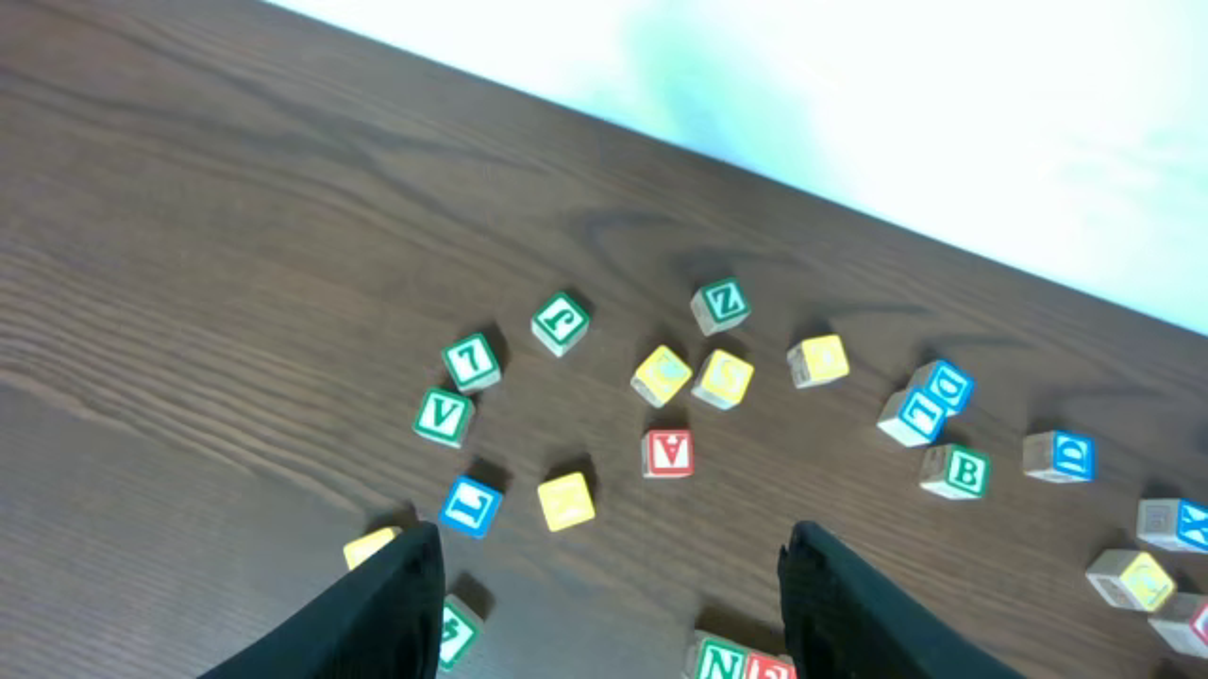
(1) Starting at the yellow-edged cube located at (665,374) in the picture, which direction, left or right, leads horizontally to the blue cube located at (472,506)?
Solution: left
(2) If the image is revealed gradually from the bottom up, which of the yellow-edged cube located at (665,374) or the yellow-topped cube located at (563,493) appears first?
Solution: the yellow-topped cube
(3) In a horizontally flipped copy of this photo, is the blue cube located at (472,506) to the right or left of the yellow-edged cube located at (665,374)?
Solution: right
